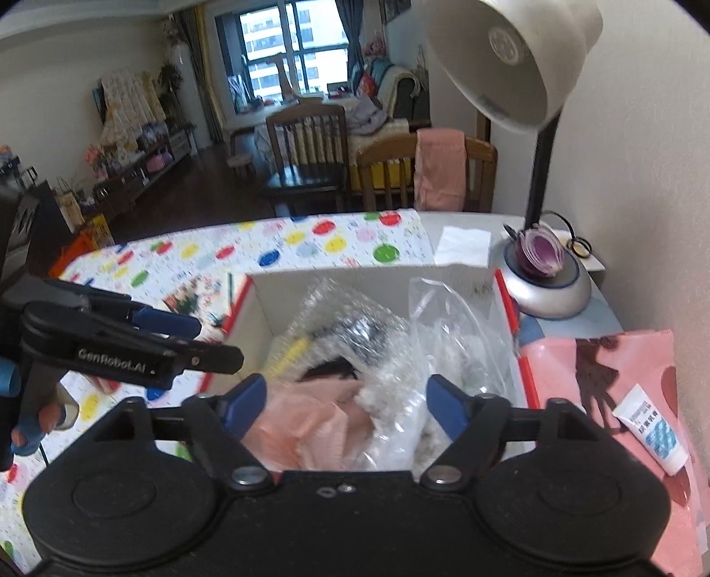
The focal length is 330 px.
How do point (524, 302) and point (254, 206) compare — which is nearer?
point (524, 302)

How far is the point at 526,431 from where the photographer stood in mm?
86

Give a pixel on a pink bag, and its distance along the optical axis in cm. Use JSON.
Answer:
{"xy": [621, 377], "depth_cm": 27.3}

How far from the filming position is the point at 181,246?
64.0 centimetres

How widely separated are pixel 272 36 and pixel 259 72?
60.1 centimetres

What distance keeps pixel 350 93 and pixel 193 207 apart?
2.367m

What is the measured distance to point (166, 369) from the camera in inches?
5.55

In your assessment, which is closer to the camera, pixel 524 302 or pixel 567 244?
pixel 524 302

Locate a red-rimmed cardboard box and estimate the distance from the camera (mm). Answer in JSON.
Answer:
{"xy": [262, 302], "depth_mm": 379}

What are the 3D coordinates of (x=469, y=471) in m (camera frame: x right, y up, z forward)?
(0.026, -0.037, 0.062)

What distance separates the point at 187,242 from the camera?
2.110 feet

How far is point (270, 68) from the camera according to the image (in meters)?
3.754

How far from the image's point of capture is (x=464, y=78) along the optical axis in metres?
0.242

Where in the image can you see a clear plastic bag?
(448, 320)

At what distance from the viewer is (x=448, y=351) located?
26.8cm

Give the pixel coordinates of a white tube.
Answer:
(652, 435)

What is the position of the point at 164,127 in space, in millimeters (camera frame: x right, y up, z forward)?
(-2355, 2246, 3338)

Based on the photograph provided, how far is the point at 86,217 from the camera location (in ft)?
6.969

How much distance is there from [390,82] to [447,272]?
6.406ft

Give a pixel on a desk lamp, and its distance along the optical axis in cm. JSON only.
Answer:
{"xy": [546, 275], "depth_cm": 38.1}

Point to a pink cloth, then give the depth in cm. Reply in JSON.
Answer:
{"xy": [306, 422], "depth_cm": 24.7}

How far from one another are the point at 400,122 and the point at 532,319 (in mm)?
1615

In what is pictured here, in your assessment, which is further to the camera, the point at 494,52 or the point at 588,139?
the point at 588,139
